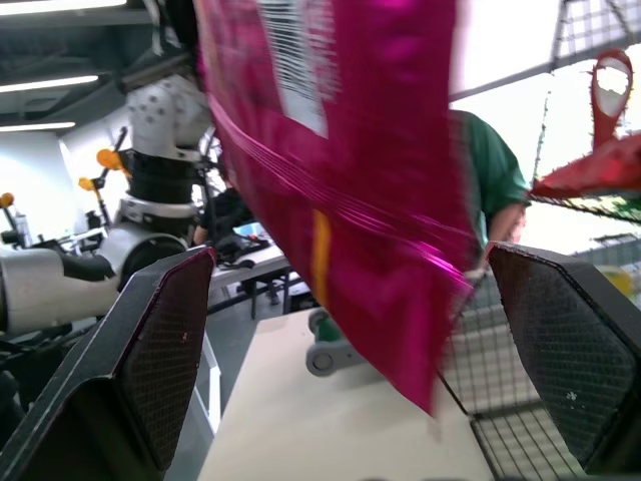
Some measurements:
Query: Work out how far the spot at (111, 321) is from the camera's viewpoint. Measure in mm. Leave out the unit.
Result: 66
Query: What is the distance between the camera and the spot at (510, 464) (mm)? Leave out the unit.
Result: 329
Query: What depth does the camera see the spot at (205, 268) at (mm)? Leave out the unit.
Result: 97
